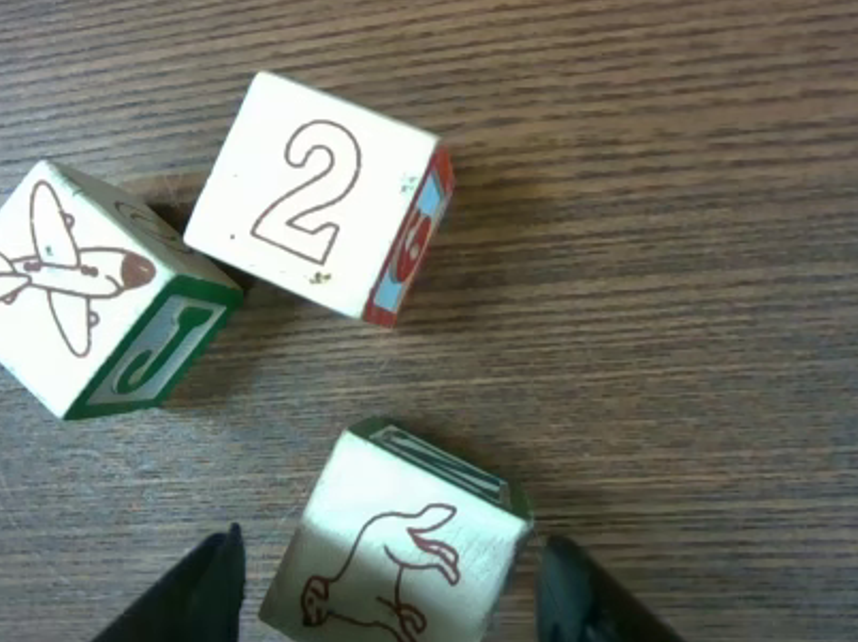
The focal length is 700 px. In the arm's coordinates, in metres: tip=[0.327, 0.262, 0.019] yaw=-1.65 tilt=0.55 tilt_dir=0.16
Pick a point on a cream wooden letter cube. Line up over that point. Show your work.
Cream wooden letter cube: at (389, 581)
Where the gripper would land: (389, 568)
Offset right in the picture ~ 0.003 m
Offset up in the picture ~ 0.001 m
Picture right, in the arm's axes = (cos(yaw), sin(yaw)) = (cos(-1.65), sin(-1.65)) = (-0.079, -0.997)
Picture up, in the arm's axes = (-sin(yaw), cos(yaw)) = (0.997, -0.079)
Move = offset right * picture right + offset up * picture up = 0.003 * (-0.079, -0.997) + 0.001 * (0.997, -0.079) = (0.001, -0.003) m
Goal = tip + move = (0.327, 0.262) + (0.001, -0.003) = (0.328, 0.259) m
Length of the move = sqrt(0.001**2 + (-0.003)**2) = 0.003 m
Lined up before the move (within 0.02 m)? 0.003 < 0.02, so yes
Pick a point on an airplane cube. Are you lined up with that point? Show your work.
Airplane cube: at (82, 293)
Where the gripper would land: (389, 568)
Offset right in the picture ~ -0.047 m
Offset up in the picture ~ 0.038 m
Picture right, in the arm's axes = (cos(yaw), sin(yaw)) = (cos(-1.65), sin(-1.65)) = (-0.079, -0.997)
Picture up, in the arm's axes = (-sin(yaw), cos(yaw)) = (0.997, -0.079)
Move = offset right * picture right + offset up * picture up = -0.047 * (-0.079, -0.997) + 0.038 * (0.997, -0.079) = (0.042, 0.044) m
Goal = tip + move = (0.327, 0.262) + (0.042, 0.044) = (0.369, 0.306) m
Length of the move = sqrt(0.042**2 + 0.044**2) = 0.061 m
Lined up (within 0.02 m)? 0.061 >= 0.02, so no
